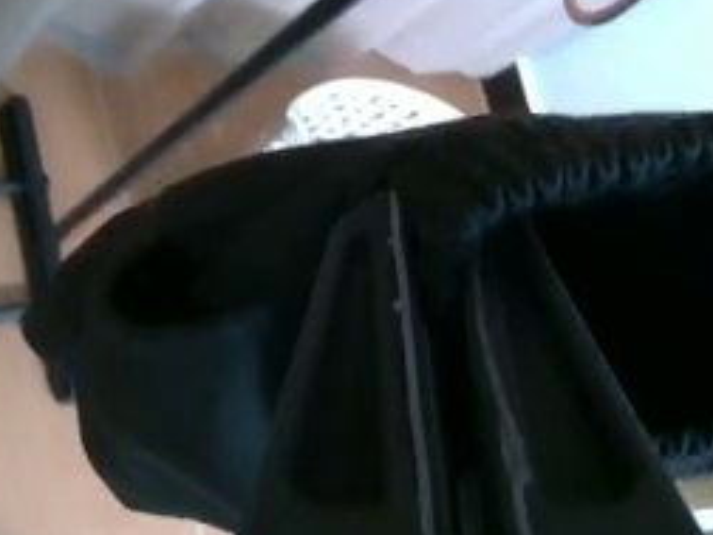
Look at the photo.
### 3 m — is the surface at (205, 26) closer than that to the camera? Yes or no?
yes

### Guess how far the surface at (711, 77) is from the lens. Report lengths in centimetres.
Approximately 154.5 cm.

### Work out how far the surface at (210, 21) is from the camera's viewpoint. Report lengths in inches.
50.9 in from the camera.

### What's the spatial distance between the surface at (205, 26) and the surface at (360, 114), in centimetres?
About 25.5 cm apart.

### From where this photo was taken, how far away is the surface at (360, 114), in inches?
Close to 51.2 in.

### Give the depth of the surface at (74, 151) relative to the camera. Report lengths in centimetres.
Depth: 130.9 cm.

